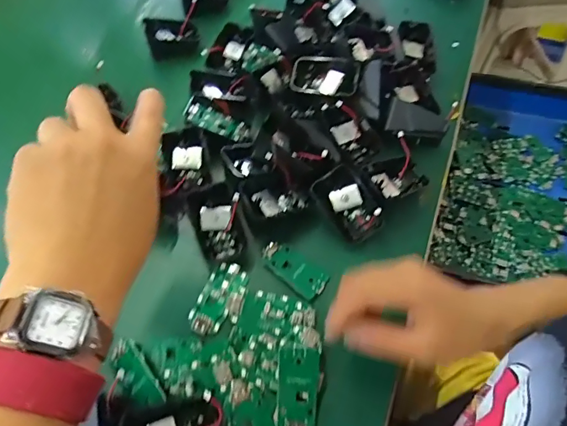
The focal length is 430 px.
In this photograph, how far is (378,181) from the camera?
427 mm

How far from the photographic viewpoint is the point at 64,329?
0.18m

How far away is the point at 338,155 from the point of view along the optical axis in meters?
0.42

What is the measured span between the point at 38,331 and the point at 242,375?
194 mm

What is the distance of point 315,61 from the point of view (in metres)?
0.47

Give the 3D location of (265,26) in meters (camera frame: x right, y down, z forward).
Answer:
(-0.021, -0.220, 0.503)

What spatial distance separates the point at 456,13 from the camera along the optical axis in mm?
682

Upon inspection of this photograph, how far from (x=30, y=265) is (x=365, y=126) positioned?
35.4 cm

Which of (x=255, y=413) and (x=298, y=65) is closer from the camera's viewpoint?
(x=255, y=413)

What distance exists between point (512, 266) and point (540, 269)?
45 millimetres

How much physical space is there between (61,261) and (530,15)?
1235mm

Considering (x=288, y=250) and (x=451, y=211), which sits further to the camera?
(x=451, y=211)

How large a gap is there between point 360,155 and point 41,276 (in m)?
0.34

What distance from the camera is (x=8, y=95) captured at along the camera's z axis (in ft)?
2.14

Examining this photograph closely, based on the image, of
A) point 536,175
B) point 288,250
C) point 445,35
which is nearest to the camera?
point 288,250

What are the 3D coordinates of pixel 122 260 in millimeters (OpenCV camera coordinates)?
(-82, 24, 223)

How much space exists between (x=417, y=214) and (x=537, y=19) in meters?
0.93

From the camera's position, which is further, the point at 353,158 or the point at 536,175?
the point at 536,175

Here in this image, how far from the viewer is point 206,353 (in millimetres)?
354

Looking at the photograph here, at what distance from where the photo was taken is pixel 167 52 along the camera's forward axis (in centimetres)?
55.0

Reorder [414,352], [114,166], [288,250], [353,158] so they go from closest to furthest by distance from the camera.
1. [114,166]
2. [414,352]
3. [288,250]
4. [353,158]

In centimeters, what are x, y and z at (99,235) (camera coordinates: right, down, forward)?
(-9.0, 1.1, 21.4)

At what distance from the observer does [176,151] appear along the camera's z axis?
1.468ft
